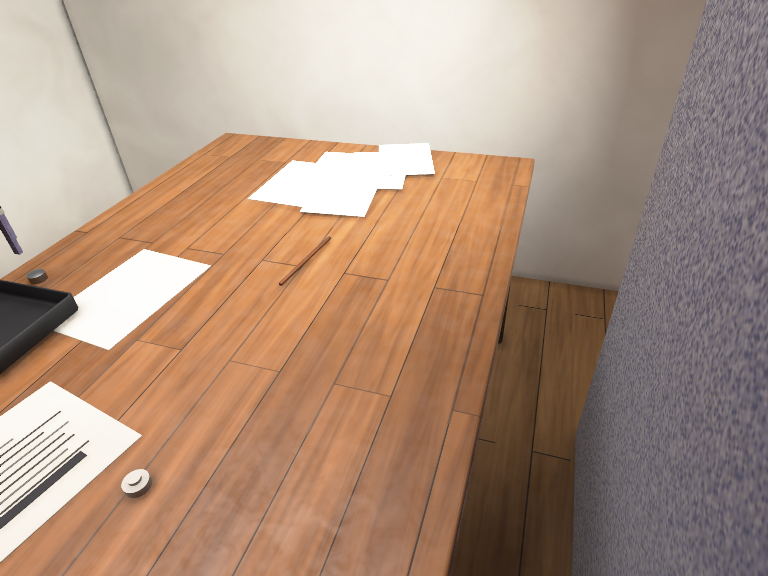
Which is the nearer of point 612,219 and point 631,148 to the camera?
point 631,148

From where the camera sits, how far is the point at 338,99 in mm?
2189

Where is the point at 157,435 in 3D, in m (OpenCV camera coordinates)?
(-0.380, 0.248, 0.850)

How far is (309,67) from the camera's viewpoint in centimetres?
214.5

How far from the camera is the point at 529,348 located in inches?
80.37

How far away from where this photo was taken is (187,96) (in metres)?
2.413

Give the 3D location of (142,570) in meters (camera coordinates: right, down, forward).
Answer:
(-0.322, 0.377, 0.675)

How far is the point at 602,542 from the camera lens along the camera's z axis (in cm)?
104.9

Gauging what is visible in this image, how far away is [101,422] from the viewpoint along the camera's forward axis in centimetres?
87.3

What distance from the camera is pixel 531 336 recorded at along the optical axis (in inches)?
82.56

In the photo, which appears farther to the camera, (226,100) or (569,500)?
(226,100)

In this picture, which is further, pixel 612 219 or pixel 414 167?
pixel 612 219

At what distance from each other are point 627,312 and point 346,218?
29.77 inches

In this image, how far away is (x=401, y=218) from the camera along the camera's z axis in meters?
1.408

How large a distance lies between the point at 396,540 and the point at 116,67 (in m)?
2.596

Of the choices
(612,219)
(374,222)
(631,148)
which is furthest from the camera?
(612,219)

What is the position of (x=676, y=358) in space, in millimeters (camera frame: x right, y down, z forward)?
(441, 106, 764)

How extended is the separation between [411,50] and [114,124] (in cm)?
166.0

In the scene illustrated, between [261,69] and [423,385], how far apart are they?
1829 millimetres

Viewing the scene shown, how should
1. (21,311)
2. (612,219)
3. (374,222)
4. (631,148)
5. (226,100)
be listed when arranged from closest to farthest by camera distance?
(21,311) → (374,222) → (631,148) → (612,219) → (226,100)

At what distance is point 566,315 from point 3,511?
6.533ft

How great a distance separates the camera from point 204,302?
1.137 metres

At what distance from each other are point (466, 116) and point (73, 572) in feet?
6.265
